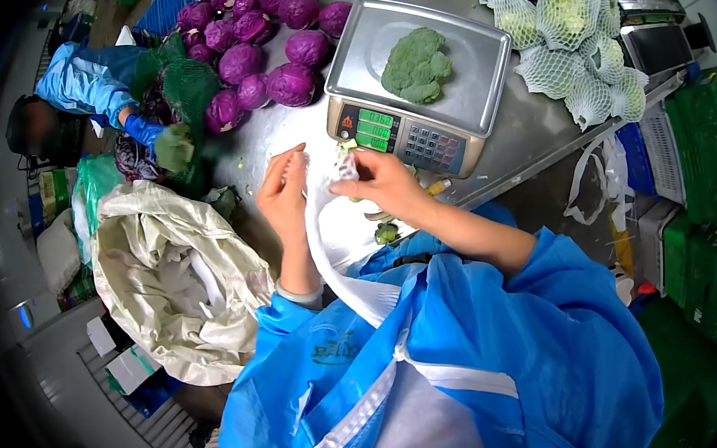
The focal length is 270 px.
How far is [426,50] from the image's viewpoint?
1.151 ft

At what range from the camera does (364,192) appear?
1.004ft

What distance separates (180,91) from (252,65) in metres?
0.202

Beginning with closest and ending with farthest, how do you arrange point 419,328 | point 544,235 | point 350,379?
point 350,379
point 419,328
point 544,235

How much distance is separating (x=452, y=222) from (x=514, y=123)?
0.384 metres

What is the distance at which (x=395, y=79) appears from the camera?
0.382 m

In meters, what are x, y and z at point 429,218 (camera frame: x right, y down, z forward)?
(0.084, -0.007, 0.311)

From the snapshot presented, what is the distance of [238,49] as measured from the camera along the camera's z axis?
20.85 inches

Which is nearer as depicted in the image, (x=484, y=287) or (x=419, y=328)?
(x=419, y=328)

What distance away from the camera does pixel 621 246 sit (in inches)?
43.52

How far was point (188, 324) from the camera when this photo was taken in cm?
63.7

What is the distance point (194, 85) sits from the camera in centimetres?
50.6

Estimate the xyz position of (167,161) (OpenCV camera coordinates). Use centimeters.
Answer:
(-45.4, -14.0, 49.7)

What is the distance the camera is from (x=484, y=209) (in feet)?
2.096

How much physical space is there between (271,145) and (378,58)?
1.190 ft

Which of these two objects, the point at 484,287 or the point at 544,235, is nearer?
the point at 484,287

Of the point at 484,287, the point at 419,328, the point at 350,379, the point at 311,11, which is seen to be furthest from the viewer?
the point at 311,11

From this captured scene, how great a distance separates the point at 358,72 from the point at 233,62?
34.9cm

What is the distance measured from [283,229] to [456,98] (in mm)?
389

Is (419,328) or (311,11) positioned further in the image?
(311,11)

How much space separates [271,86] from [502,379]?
0.629m

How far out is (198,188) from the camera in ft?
2.351

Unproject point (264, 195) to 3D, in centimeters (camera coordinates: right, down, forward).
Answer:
(-11.7, -3.5, 31.4)
